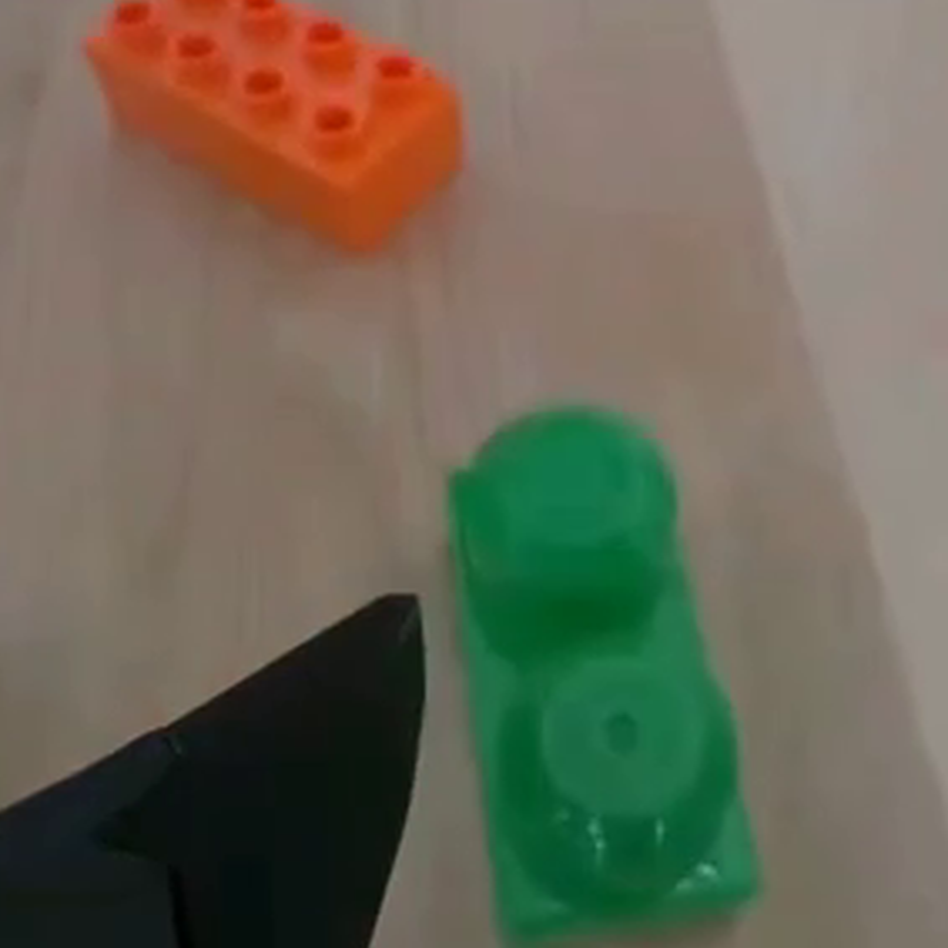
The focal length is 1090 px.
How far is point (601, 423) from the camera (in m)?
0.135
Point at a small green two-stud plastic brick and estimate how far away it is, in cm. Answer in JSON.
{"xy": [591, 681], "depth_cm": 11.7}
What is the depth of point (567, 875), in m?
0.117
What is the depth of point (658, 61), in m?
0.224
